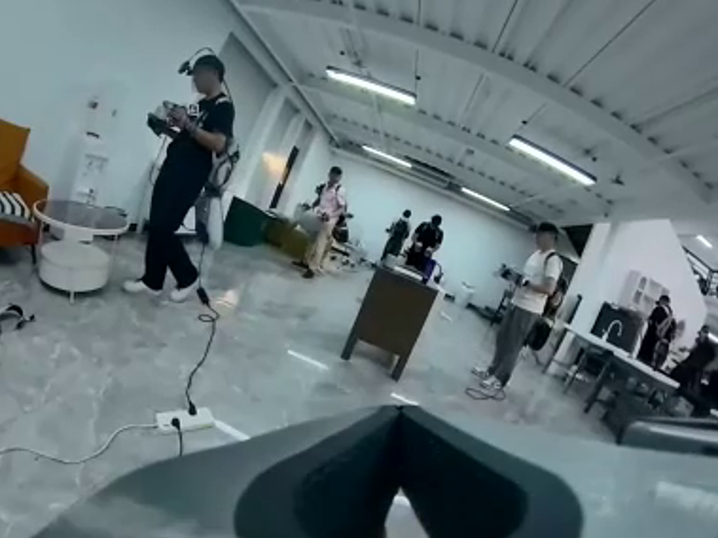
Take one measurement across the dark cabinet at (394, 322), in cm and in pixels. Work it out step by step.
True size ~ 43.6 cm
Edges: (361, 309), (419, 333)
Size in pixels = sqrt((419 - 361)**2 + (333 - 309)**2) = 63 px
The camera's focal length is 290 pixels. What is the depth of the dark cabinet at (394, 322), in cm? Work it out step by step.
Depth = focal length * true size / size in pixels = 290 * 43.6 / 63 = 200.7 cm
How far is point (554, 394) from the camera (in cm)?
290.2
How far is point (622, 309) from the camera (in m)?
3.293
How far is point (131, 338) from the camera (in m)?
1.143
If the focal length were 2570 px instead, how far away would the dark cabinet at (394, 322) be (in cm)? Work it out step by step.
Depth = focal length * true size / size in pixels = 2570 * 43.6 / 63 = 1778.6 cm
